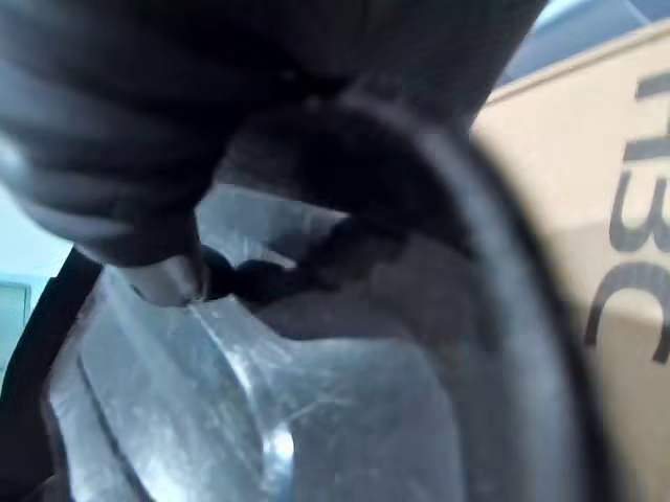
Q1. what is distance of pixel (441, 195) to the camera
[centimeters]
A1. 11.5

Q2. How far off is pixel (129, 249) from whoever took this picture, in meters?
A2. 0.076

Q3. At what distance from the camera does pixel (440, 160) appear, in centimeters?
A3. 10.5

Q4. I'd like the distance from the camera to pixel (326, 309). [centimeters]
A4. 13.5

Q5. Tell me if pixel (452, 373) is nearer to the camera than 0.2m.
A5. yes

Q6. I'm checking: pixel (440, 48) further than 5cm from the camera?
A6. yes

